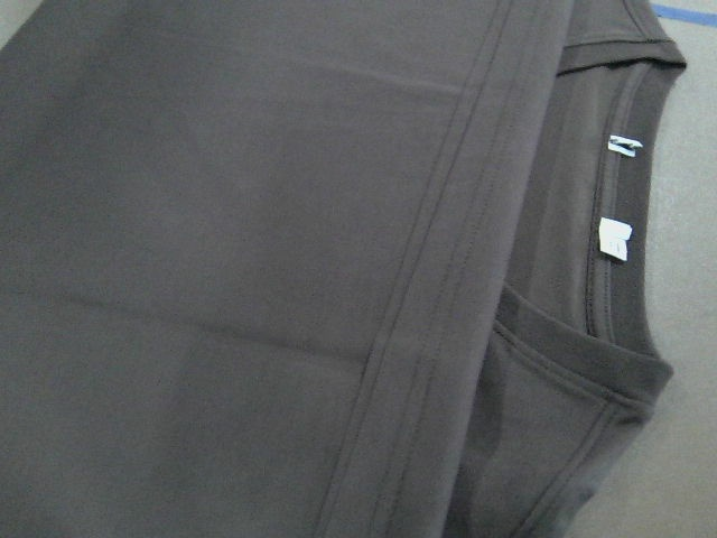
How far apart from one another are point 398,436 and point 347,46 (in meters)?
0.214

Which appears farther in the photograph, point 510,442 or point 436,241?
point 436,241

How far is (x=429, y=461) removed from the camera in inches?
7.55

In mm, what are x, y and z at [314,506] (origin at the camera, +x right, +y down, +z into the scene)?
(-16, 86, 187)

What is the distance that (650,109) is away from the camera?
0.867 ft

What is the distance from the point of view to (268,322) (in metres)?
0.219

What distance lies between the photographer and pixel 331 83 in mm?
281

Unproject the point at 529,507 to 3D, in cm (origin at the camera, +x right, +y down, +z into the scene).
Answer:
(6.0, 8.5, 18.4)

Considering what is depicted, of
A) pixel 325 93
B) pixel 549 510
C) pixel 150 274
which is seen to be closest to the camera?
pixel 549 510

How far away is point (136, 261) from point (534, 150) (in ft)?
0.644

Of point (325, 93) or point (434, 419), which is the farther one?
point (325, 93)

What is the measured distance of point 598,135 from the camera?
0.258 meters

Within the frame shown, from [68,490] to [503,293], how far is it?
18.6 centimetres

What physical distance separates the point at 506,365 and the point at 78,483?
0.169 meters

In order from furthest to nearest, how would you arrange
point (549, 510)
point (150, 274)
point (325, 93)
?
point (325, 93) > point (150, 274) > point (549, 510)

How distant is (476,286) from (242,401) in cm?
10.8

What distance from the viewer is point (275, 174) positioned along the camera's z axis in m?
0.255

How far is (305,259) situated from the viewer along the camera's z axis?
0.763ft

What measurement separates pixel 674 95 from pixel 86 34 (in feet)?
1.090

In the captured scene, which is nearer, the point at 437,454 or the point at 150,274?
the point at 437,454

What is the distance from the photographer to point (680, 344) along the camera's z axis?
0.209 metres

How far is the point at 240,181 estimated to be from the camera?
0.254 meters

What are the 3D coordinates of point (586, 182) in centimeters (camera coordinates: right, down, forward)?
(10.7, -4.0, 24.5)
